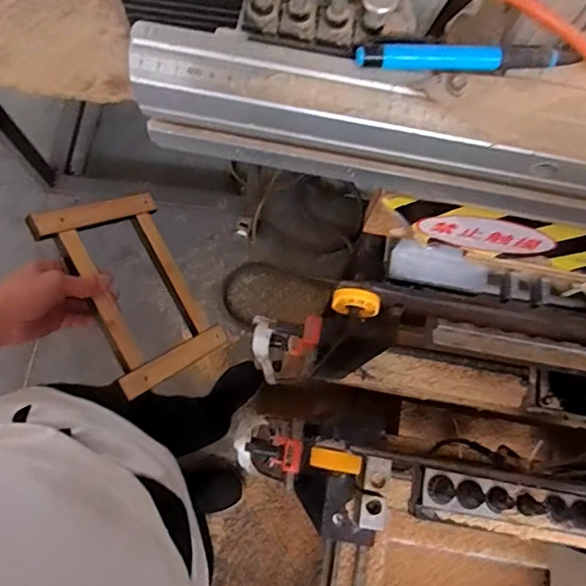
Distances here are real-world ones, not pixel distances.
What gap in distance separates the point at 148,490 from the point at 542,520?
1.462ft

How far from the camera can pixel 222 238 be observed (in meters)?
1.615

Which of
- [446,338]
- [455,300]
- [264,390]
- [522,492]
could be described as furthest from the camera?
[264,390]

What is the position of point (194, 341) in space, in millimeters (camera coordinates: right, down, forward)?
(-132, 64, 682)

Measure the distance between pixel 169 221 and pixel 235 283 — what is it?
0.283 metres

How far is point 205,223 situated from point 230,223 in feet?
0.259

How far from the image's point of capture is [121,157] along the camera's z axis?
173.5cm

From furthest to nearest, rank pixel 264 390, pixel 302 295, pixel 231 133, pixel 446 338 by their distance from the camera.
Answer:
1. pixel 302 295
2. pixel 264 390
3. pixel 446 338
4. pixel 231 133

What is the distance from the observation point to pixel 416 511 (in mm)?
620

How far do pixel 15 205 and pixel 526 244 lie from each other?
5.505 feet

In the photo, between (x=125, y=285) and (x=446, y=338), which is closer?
(x=446, y=338)

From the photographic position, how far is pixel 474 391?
39.22 inches

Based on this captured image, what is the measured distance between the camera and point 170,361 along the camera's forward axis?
0.636 meters

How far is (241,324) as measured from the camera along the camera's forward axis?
158.2cm

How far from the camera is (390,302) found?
0.557 m

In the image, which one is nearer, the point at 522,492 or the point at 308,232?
the point at 522,492

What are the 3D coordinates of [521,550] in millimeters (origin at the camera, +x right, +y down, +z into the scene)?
(608, 684, 1376)

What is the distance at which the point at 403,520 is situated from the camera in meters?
1.344

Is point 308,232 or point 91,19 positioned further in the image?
point 308,232

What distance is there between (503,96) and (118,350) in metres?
0.491

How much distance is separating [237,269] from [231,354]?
272mm

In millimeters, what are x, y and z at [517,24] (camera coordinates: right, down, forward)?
(122, -147, 273)

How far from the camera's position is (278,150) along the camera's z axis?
0.330 metres
